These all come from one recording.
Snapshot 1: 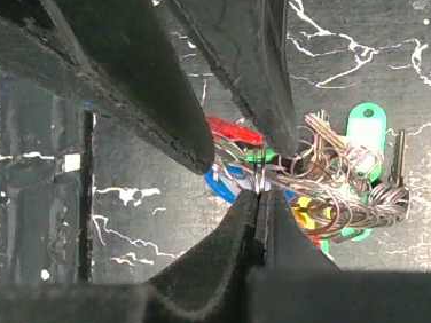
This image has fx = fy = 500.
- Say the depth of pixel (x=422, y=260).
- Its depth is about 0.276 m.
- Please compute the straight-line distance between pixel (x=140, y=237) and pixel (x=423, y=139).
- Somewhere around 0.183 m.
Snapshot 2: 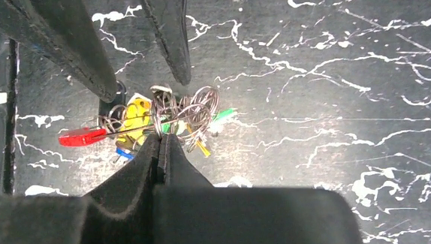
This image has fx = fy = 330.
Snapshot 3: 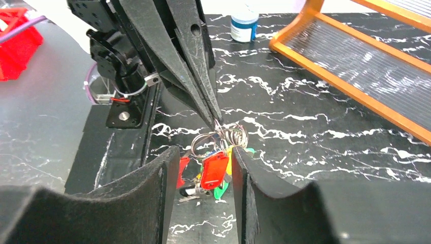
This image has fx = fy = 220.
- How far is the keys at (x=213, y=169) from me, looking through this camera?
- Around 0.202 m.
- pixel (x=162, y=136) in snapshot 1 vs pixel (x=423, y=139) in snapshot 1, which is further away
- That would be pixel (x=423, y=139) in snapshot 1.
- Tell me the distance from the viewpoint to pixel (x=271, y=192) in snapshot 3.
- The depth is 0.068 m.
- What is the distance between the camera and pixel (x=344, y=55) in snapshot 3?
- The depth is 0.501 m.
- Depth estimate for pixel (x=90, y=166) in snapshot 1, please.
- Looks like 0.332 m.
